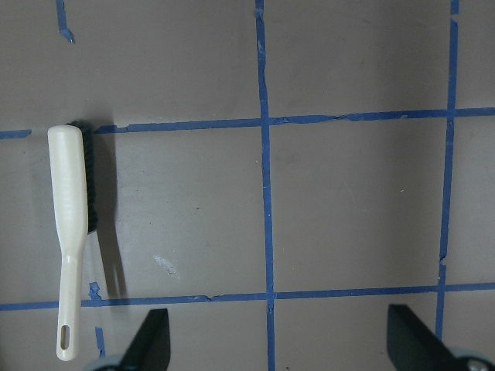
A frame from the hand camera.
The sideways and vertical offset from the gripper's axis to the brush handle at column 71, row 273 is 0.223 meters left and 0.076 meters down.
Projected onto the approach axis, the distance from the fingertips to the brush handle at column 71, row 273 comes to 0.258 meters.
